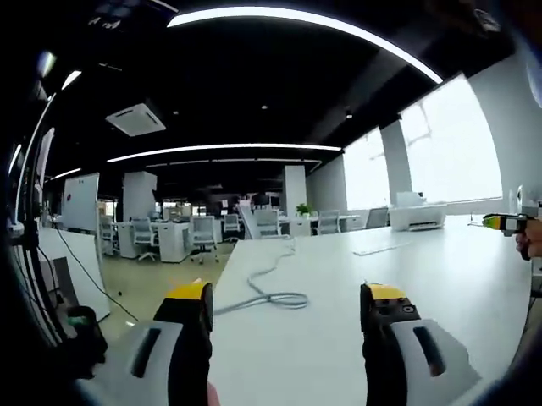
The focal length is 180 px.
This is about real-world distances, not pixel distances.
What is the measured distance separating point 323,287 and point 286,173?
221.97 inches

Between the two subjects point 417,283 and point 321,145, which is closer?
point 417,283

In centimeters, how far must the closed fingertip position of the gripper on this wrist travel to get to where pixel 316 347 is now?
12.8

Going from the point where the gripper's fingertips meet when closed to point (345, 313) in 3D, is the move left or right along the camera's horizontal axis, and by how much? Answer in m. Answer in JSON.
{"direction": "right", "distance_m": 0.097}

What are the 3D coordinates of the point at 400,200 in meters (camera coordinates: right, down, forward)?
(0.940, -0.023, 1.209)

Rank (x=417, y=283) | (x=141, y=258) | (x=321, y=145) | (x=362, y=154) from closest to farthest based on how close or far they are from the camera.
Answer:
(x=417, y=283) < (x=141, y=258) < (x=362, y=154) < (x=321, y=145)

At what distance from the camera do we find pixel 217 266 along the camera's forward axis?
2.926 meters

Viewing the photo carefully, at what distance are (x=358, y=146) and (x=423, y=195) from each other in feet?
7.433

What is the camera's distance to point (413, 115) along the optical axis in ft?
7.353

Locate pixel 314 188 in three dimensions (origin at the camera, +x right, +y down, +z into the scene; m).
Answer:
(1.194, -0.565, 6.724)

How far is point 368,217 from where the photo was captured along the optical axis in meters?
2.804

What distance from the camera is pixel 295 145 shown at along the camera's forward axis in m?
4.316

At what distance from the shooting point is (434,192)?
2062 millimetres

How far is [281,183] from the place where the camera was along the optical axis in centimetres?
591.2

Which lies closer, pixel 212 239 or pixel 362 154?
pixel 212 239

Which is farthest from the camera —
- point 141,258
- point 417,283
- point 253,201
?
point 253,201

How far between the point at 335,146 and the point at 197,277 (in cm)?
454.4

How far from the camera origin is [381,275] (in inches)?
13.84

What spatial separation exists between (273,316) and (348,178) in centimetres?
485.6

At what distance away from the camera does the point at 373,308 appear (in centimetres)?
6.9

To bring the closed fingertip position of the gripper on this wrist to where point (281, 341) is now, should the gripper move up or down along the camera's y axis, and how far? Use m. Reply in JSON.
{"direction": "down", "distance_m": 0.121}

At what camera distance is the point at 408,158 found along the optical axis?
2540 millimetres

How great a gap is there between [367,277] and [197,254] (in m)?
3.930

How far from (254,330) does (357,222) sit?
4003 millimetres

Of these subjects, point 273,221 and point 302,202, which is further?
point 302,202

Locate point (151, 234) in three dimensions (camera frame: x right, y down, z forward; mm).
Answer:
(-2585, 622, 2722)

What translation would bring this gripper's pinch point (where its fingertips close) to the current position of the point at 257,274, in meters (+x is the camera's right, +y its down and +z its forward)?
(-0.065, 0.139, 0.315)
